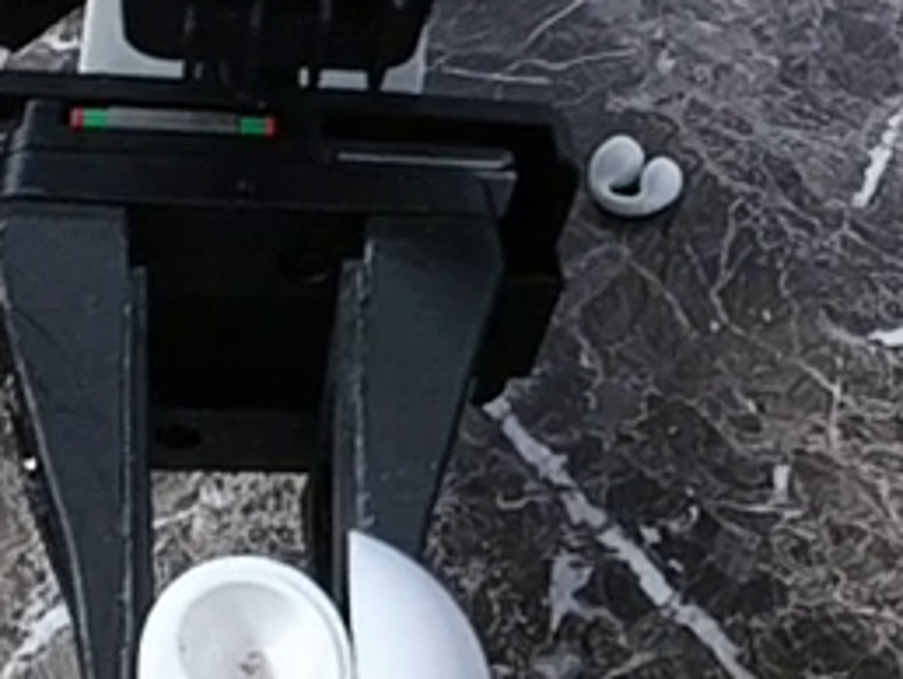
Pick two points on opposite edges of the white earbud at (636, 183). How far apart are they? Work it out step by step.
True size ≈ 2.7 cm
Edge pixels: (594, 161), (674, 204)
Size in the image = √((674 - 594)² + (204 - 161)²) = 91 px
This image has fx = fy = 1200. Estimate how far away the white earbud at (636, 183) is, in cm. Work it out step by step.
Depth = focal length × true size / size in the image = 1200 × 2.7 / 91 = 35.6 cm
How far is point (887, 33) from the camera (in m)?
0.415
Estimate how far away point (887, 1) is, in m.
0.433
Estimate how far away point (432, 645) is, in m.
0.116
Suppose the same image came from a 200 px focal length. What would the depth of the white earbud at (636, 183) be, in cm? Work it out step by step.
Depth = focal length × true size / size in the image = 200 × 2.7 / 91 = 5.9 cm
